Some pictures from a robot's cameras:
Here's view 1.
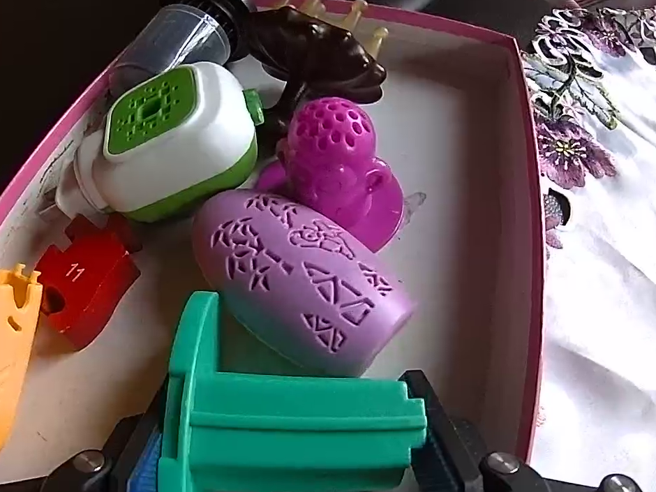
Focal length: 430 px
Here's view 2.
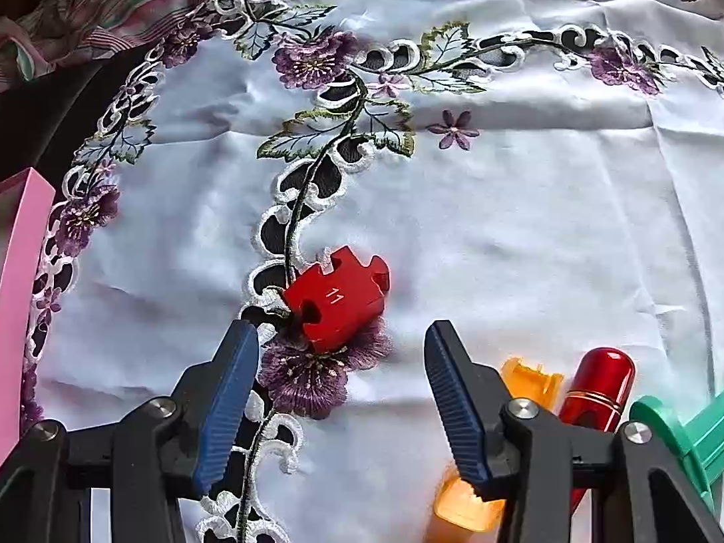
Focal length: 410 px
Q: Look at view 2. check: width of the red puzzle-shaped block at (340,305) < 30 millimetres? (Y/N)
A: N
